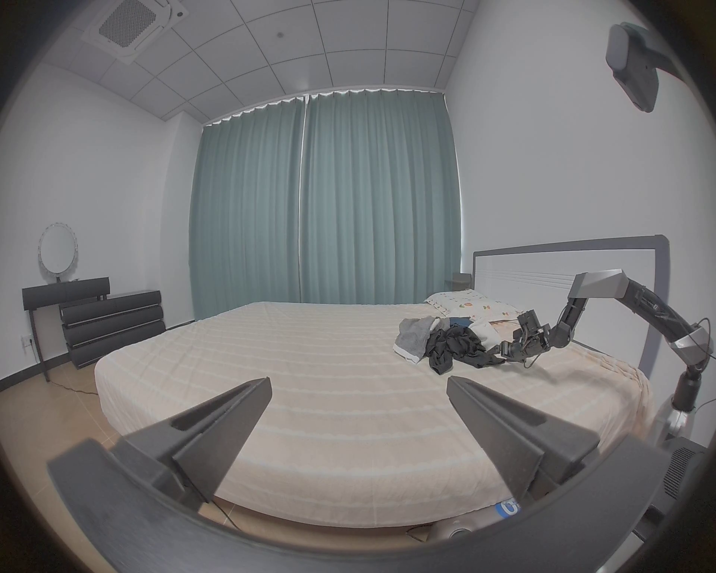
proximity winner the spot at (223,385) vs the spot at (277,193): the spot at (223,385)
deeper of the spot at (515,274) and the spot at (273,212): the spot at (273,212)
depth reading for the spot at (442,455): 26.4 centimeters
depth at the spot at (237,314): 127.4 centimeters
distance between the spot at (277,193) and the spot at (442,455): 237.4 centimeters
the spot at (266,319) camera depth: 115.4 centimeters
